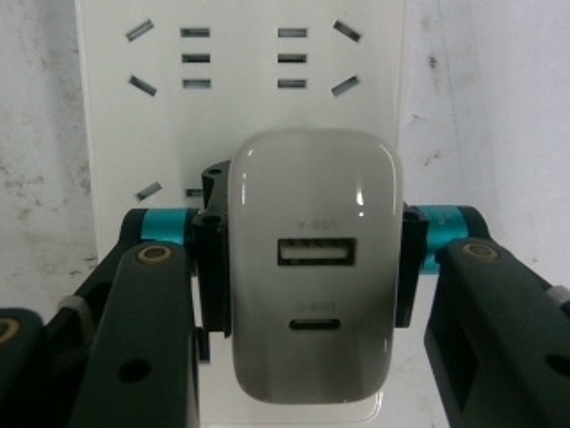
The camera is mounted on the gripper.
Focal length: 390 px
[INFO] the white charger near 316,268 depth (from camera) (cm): 8.2
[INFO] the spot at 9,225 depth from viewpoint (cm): 13.2
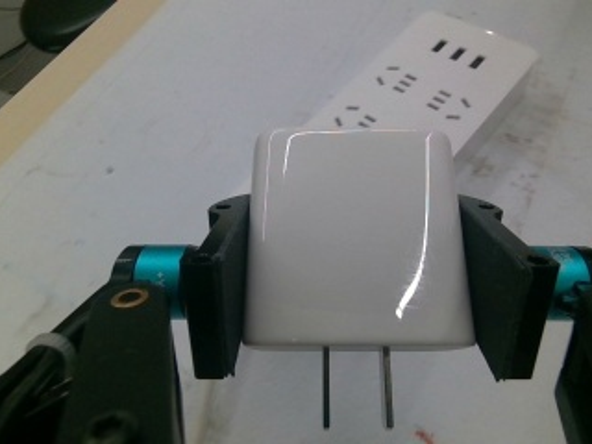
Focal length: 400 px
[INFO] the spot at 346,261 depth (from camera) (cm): 9.0
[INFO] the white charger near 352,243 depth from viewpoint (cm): 9.1
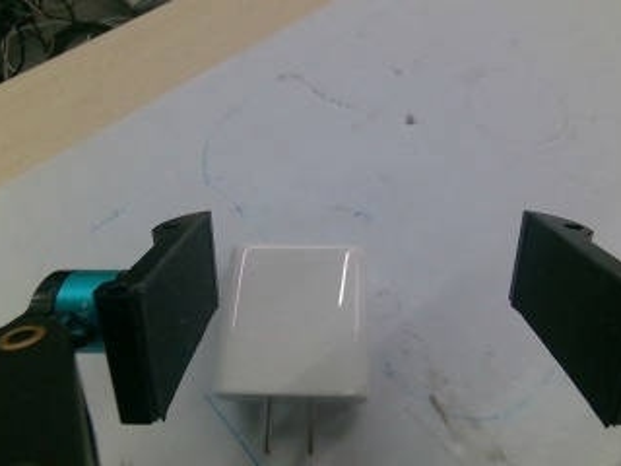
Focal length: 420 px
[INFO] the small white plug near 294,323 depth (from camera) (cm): 13.1
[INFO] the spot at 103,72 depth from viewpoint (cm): 24.7
